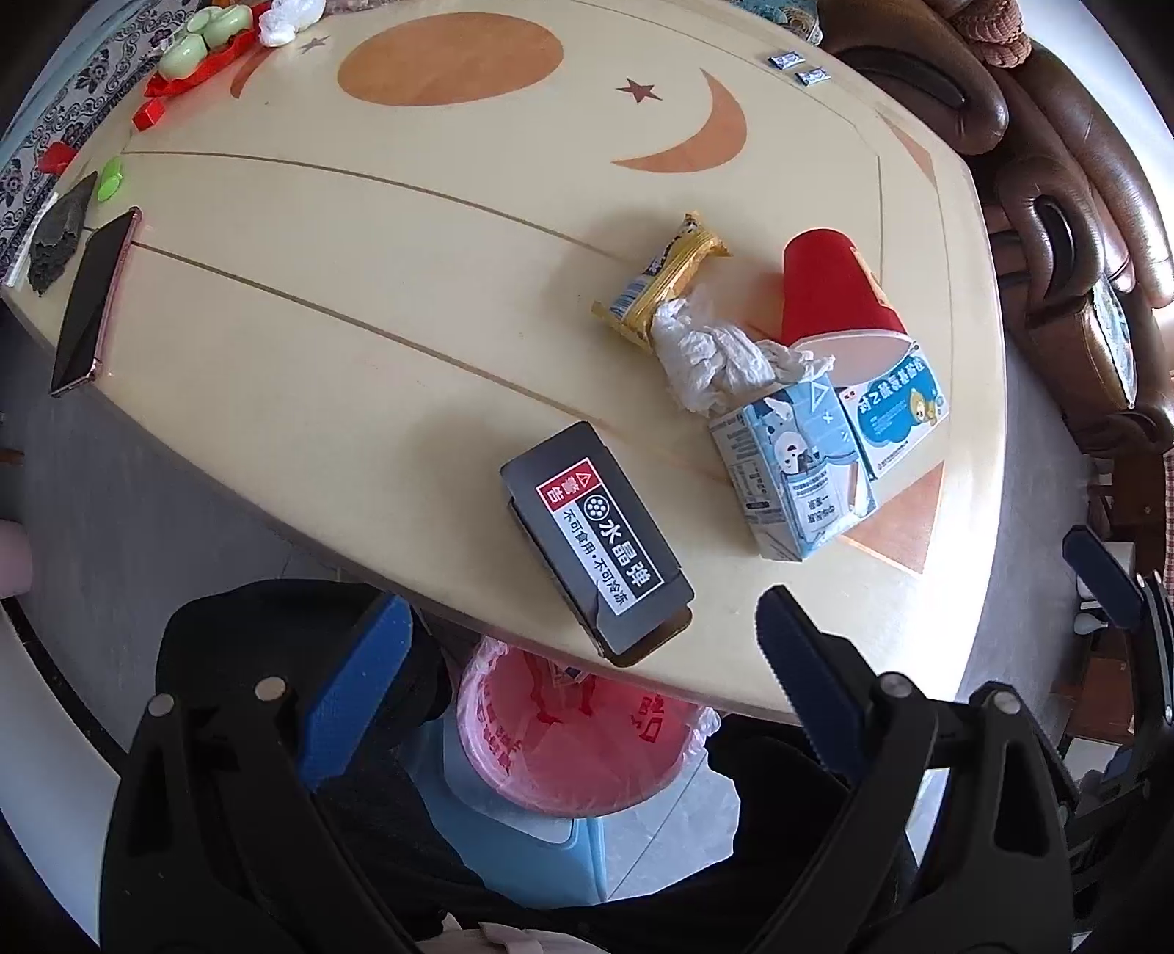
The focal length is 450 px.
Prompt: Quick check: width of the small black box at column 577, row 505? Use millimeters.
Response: 51 mm.

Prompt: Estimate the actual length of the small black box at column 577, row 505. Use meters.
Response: 0.108 m.

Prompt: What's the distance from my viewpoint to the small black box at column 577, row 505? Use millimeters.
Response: 200 mm.

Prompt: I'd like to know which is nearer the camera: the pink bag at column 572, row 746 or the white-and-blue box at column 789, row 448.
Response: The white-and-blue box.

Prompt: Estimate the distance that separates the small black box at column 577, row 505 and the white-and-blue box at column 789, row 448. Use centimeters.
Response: 10.6 cm.

